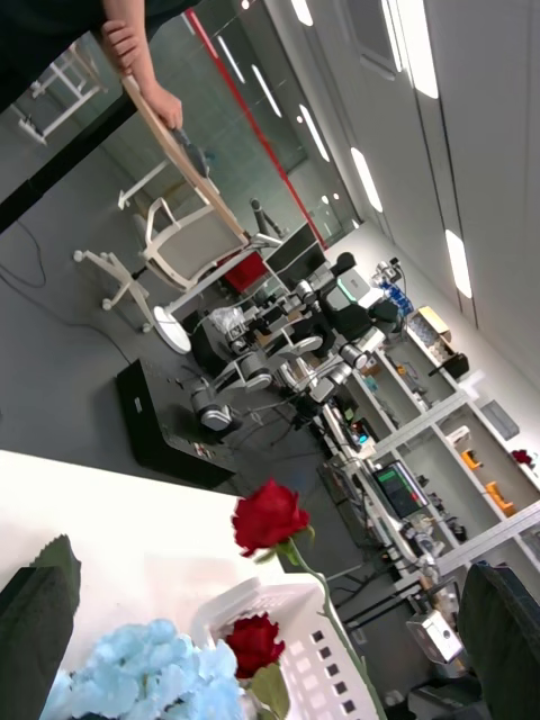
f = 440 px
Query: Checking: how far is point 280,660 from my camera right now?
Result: 70 cm
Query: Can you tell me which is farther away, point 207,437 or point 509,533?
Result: point 509,533
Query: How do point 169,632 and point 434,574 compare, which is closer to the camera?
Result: point 169,632
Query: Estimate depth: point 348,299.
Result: 226 cm
